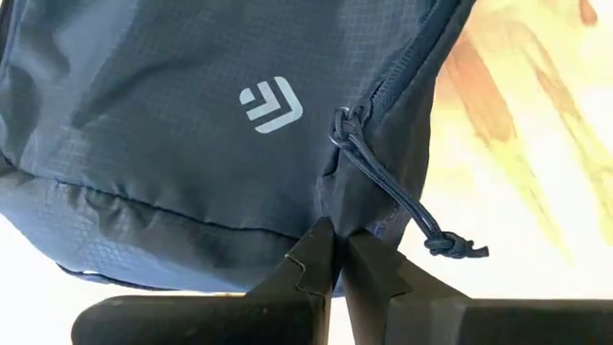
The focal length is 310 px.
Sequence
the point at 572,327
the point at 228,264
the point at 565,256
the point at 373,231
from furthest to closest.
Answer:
the point at 565,256 → the point at 228,264 → the point at 373,231 → the point at 572,327

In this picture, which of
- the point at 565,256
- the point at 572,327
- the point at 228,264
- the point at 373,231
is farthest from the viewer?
the point at 565,256

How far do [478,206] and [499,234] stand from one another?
2.5 centimetres

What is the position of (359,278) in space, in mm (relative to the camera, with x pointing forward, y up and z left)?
(77, -25, -13)

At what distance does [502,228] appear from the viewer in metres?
0.23

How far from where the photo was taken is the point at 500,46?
0.25 metres

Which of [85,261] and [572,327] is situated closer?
[572,327]

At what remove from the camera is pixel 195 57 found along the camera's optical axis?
16.1cm

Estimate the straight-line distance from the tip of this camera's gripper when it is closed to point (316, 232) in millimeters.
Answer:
22

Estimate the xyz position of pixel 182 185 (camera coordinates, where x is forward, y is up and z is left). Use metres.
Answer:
(0.142, -0.004, 0.058)

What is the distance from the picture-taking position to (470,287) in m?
0.23

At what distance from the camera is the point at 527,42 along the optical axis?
24.7cm

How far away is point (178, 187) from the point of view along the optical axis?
0.464ft

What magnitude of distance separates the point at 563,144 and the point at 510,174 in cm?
4.6

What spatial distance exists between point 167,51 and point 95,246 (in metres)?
0.10

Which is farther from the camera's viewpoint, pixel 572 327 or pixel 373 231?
pixel 373 231

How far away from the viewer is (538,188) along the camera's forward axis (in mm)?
231

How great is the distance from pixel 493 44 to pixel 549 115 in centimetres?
7.1

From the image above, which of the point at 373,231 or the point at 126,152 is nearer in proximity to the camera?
the point at 373,231

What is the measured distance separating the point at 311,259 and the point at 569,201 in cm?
24.7

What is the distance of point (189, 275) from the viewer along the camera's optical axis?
127mm

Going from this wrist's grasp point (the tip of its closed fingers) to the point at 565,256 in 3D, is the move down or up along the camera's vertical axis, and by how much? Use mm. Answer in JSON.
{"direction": "down", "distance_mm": 40}

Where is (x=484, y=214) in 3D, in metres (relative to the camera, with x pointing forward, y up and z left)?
(0.236, -0.029, -0.134)

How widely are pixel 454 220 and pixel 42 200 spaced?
0.26 metres

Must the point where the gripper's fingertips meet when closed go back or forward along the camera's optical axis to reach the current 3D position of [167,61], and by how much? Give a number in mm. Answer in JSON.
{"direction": "forward", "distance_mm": 50}

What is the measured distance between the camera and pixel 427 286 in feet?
0.20

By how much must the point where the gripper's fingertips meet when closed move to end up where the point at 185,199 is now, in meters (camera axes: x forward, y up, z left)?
(0.030, 0.008, 0.066)
